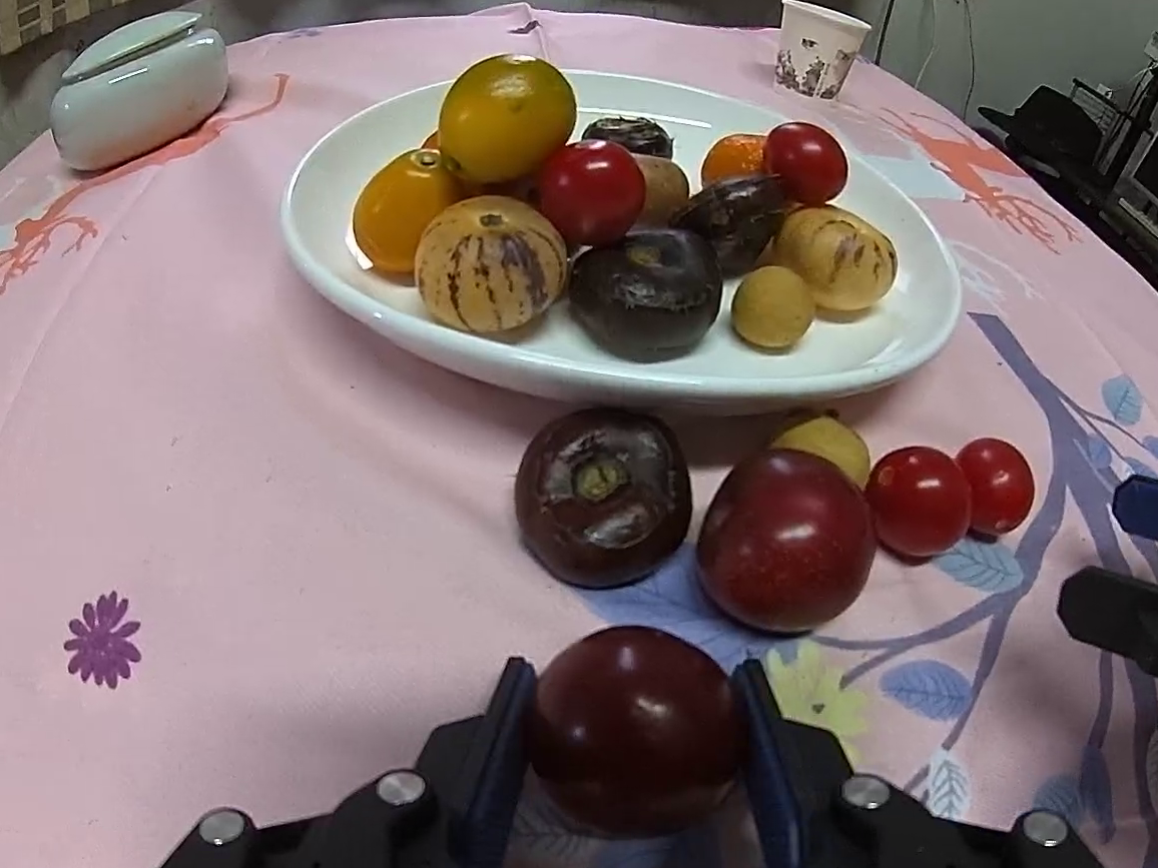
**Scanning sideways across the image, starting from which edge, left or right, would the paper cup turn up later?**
left

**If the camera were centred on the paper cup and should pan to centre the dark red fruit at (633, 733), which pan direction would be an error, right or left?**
right

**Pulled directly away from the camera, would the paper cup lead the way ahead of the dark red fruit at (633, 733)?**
yes

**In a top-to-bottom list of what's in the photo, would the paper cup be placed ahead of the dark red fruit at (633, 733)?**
yes

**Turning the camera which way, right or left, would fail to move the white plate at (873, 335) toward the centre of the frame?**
left

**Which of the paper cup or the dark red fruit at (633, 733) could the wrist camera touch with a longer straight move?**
the paper cup

